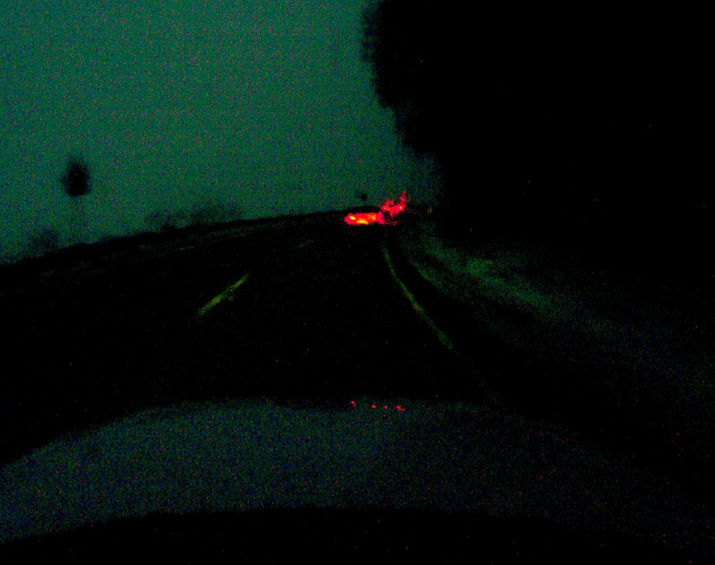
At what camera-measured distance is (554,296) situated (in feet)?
29.5

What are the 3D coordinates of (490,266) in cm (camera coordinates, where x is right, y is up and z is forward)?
(343, 47, 1332)

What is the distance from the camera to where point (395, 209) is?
42236mm

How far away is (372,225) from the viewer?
2987cm

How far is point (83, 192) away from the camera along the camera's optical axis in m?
12.2

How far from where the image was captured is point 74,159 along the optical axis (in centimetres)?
1209

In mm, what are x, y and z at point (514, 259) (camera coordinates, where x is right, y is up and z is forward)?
(4021, 638, 13352)

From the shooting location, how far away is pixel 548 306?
869 centimetres

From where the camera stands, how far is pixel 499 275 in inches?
470

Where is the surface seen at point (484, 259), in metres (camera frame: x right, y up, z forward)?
(3.54, 0.69, 14.36)

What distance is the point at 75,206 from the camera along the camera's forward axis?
12.2 meters

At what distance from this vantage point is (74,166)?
1205 centimetres
